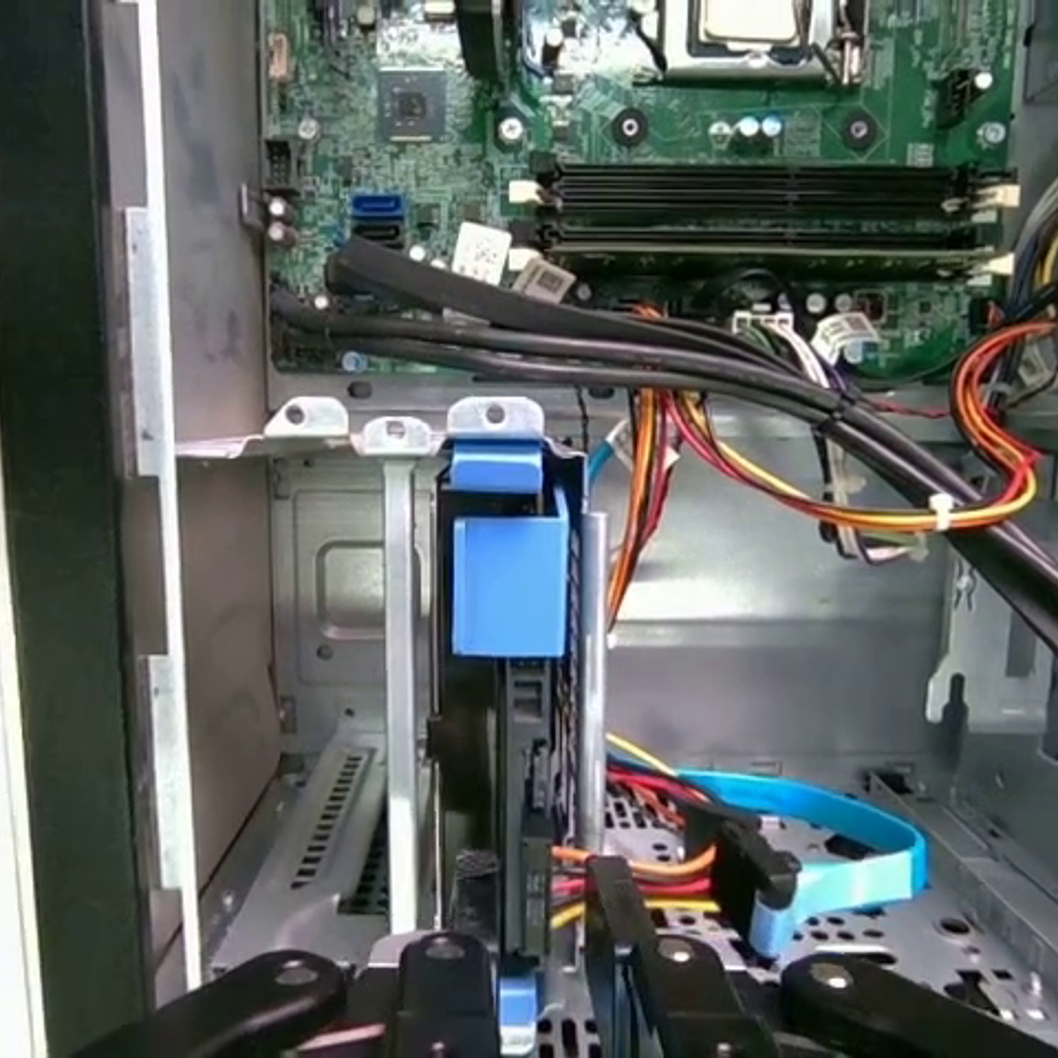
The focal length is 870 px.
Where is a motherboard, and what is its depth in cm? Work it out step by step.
Location: (708, 159)
Edge pixels: (263, 188), (1012, 188)
Apparent size = 1012 - 263 = 749 px
Real size ≈ 23.5 cm
Distance from the camera = focal length × real size / apparent size = 870 × 23.5 / 749 = 27.3 cm
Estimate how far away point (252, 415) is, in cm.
28.7
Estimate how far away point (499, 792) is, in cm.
17.5
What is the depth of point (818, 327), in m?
0.282
